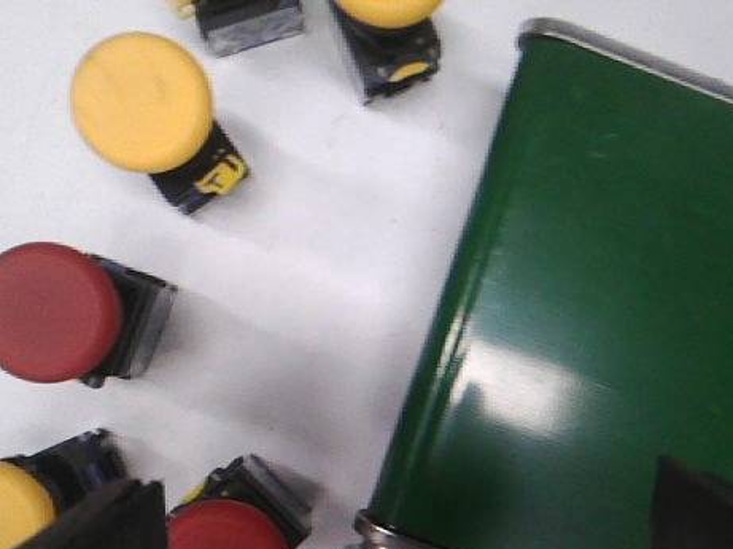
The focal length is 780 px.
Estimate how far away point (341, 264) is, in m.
0.290
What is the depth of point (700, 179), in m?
0.227
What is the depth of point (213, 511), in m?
0.214
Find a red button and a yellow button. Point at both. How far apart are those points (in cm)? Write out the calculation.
Red button: pixel (48, 311), depth: about 21.1 cm
Yellow button: pixel (140, 88), depth: about 21.4 cm
Offset across the image: about 6.5 cm
Depth offset = 21.4 - 21.1 = 0.3 cm
Straight-line distance = sqrt(offset across the image^2 + depth offset^2) = sqrt(6.5^2 + 0.3^2) = 6.5 cm
